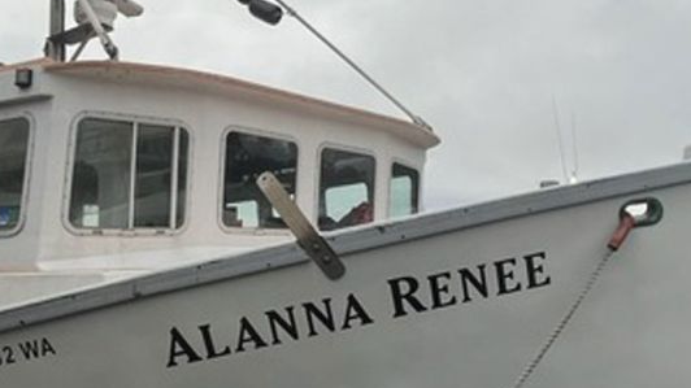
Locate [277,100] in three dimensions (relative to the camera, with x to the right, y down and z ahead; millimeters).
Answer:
(-433, -583, 5190)

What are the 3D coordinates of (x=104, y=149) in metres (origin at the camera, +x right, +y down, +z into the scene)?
(-1.42, -0.25, 4.83)

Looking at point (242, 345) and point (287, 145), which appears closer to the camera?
point (242, 345)

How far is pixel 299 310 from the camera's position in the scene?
3465 mm

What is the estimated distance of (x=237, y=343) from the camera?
351 centimetres

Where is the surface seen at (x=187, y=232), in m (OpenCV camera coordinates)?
(-0.96, 0.24, 4.89)

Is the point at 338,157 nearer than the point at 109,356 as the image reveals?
No

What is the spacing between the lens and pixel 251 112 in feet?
16.9

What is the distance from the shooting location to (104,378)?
3.66m

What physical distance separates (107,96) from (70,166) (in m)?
0.46

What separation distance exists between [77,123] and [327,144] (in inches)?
64.1

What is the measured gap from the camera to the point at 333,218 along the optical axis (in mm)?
5539

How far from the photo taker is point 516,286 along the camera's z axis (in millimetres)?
3382

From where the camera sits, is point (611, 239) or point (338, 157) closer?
point (611, 239)

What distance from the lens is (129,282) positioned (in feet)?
11.6

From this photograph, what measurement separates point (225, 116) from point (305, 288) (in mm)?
1926

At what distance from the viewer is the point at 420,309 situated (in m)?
3.41

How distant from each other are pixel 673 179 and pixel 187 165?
2.82 m

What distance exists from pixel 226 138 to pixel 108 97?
28.8 inches

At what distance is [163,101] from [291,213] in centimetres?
198

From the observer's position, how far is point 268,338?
11.4ft
